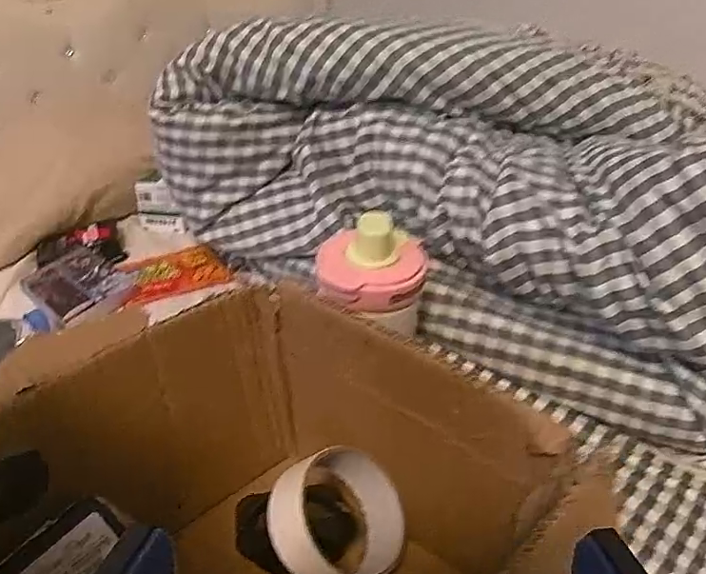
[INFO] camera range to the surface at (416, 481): 32.8 centimetres
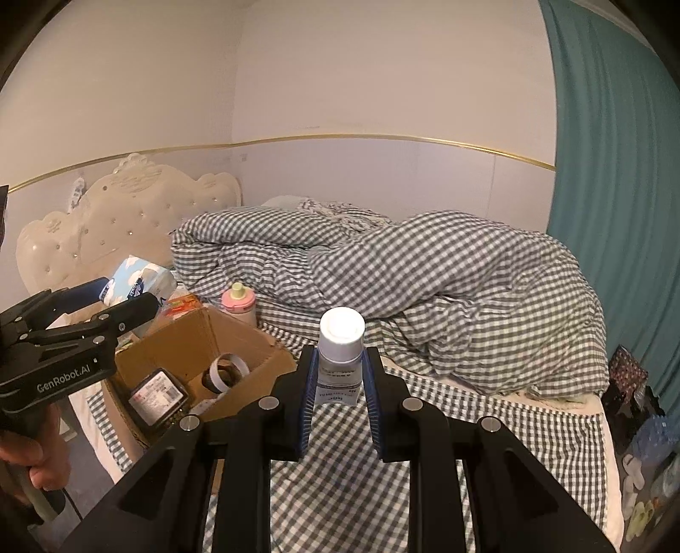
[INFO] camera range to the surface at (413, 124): 112.3 centimetres
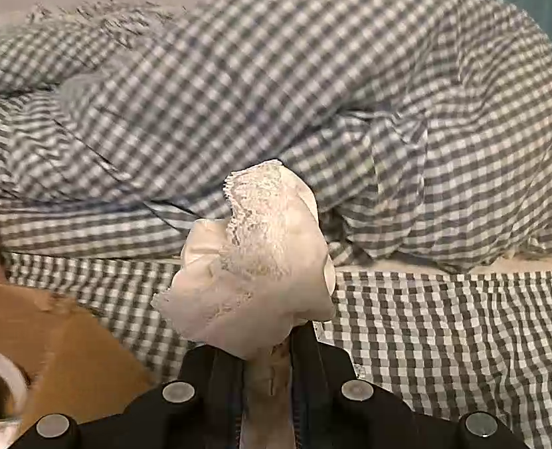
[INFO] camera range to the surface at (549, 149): 43.6 centimetres
